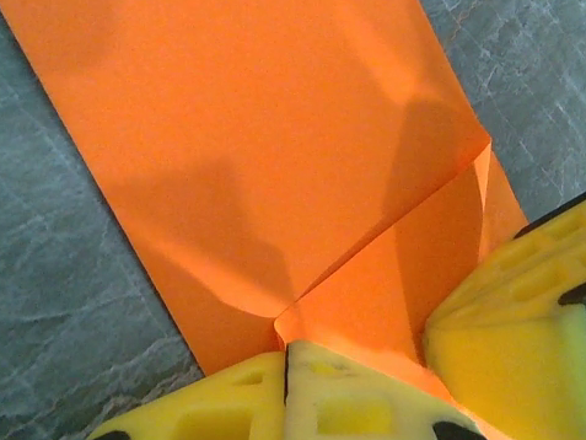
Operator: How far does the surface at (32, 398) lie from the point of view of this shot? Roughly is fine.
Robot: 8 centimeters
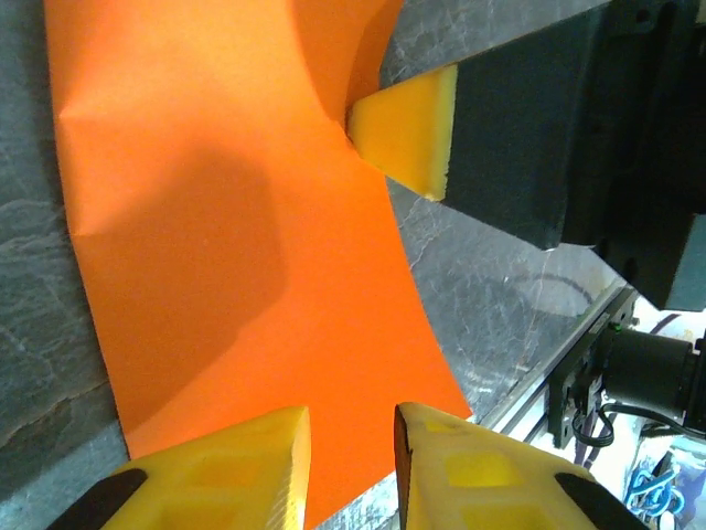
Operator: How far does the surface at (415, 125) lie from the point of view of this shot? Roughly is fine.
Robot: 12 centimeters
